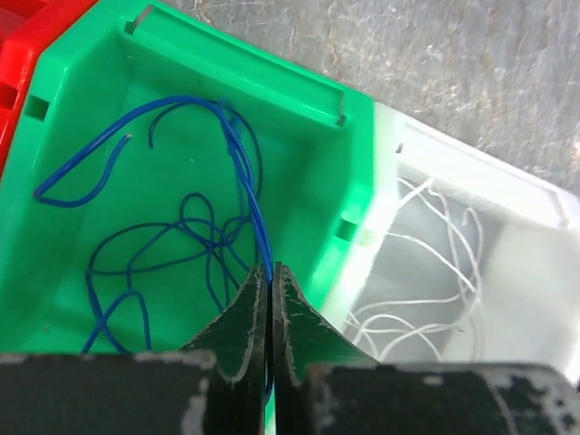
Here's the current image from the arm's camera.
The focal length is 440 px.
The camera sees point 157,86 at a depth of 21.1 cm.
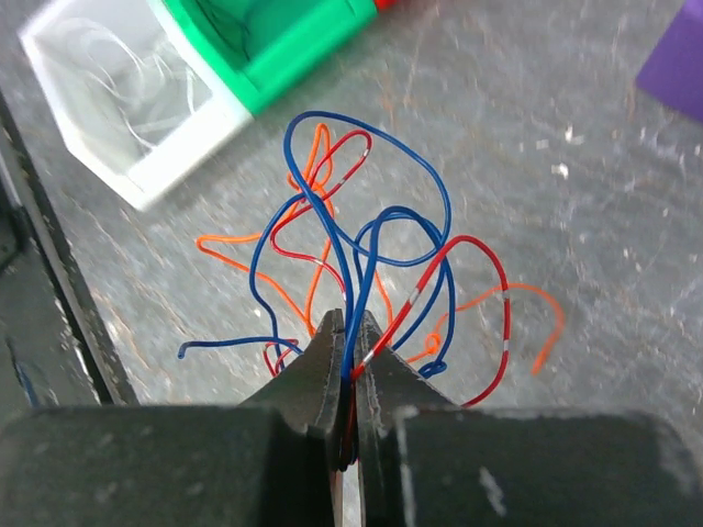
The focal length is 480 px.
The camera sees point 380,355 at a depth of 10.3 cm.
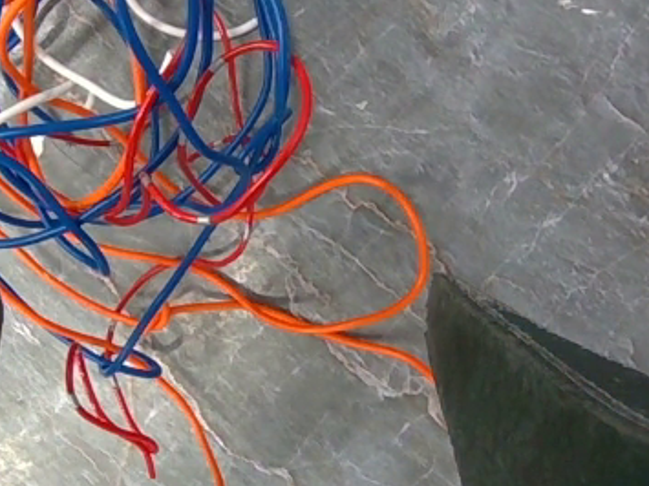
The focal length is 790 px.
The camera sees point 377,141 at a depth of 17.9 cm.
